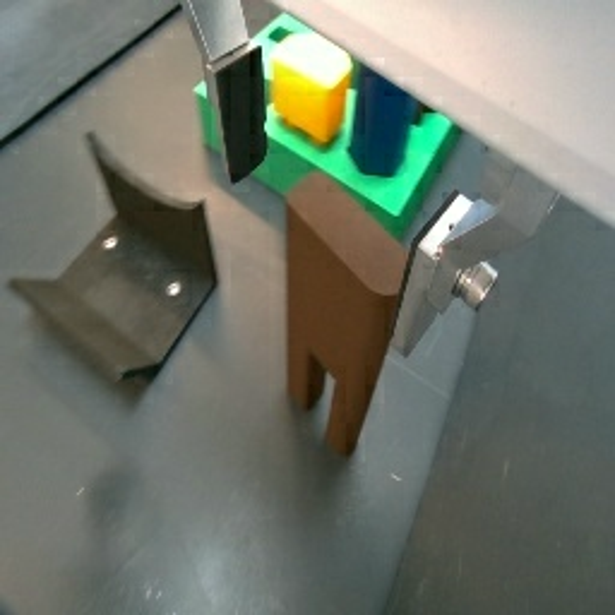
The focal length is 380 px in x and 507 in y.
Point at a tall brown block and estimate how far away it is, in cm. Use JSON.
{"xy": [344, 270], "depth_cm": 15.8}
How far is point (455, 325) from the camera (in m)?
0.324
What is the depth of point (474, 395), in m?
0.272
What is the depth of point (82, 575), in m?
0.236
